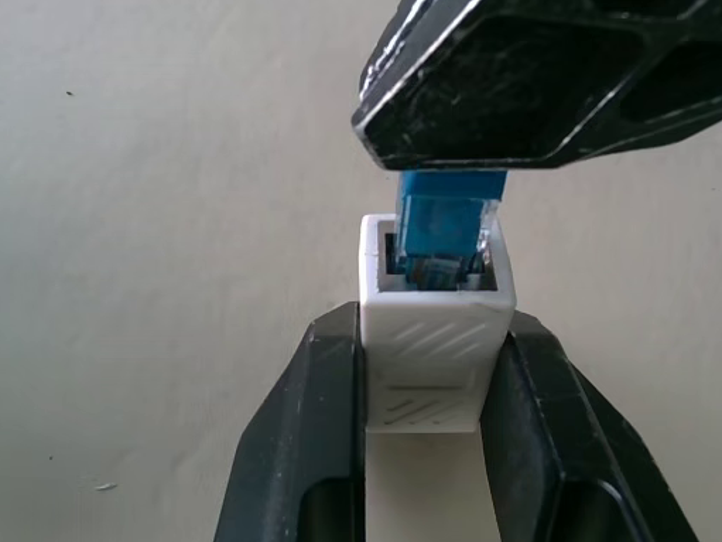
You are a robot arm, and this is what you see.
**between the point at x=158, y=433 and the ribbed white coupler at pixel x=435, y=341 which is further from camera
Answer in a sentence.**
My answer is the point at x=158, y=433.

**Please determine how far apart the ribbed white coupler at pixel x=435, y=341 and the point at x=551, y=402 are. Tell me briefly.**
approx 0.7 inches

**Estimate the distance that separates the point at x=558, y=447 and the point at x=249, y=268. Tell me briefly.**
2.8 inches

